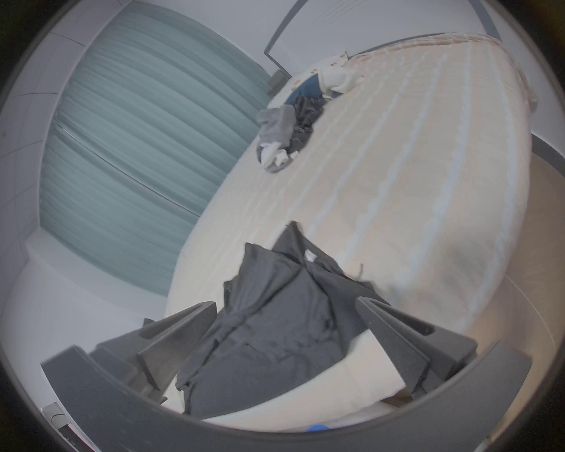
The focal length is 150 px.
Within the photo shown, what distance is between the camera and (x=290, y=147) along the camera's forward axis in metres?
0.40

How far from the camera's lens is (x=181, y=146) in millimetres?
1233

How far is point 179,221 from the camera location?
1578 millimetres

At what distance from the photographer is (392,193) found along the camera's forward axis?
0.545 ft

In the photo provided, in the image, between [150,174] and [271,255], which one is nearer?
[271,255]

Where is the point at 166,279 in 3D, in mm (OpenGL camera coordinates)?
(-1702, -776, -1846)

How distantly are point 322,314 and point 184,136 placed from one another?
68.53 inches

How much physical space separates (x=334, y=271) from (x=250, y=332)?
16.8 centimetres

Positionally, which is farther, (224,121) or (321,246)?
(224,121)

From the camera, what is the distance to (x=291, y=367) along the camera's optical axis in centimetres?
13.8

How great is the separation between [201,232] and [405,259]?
1.05 m

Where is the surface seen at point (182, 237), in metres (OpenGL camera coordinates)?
(-1.235, -0.132, -1.671)

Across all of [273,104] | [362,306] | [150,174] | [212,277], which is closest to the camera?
[362,306]

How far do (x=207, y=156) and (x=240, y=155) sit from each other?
33.9 cm

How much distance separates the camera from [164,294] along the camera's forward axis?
6.383 ft

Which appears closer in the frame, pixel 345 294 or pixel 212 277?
pixel 345 294

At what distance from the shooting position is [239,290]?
292mm

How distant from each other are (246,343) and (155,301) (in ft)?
8.65

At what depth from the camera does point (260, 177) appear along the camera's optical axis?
548mm

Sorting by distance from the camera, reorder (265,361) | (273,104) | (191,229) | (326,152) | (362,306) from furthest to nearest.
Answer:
(191,229) > (273,104) > (326,152) > (265,361) > (362,306)

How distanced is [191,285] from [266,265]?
22.14 inches

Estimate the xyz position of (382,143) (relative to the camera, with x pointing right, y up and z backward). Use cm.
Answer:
(16.8, 13.9, -20.8)

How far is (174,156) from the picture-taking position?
1.25 metres
